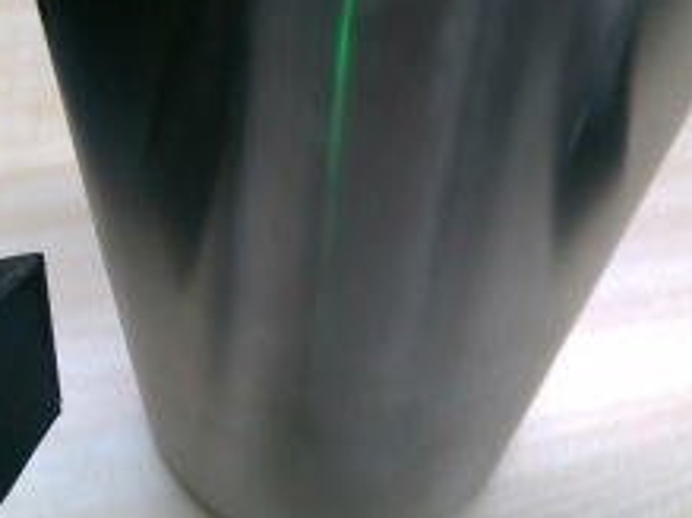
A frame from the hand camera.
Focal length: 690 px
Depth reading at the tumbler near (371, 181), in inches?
about 3.0 inches

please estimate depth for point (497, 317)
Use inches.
about 3.7 inches

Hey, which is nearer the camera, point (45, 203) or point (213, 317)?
point (213, 317)

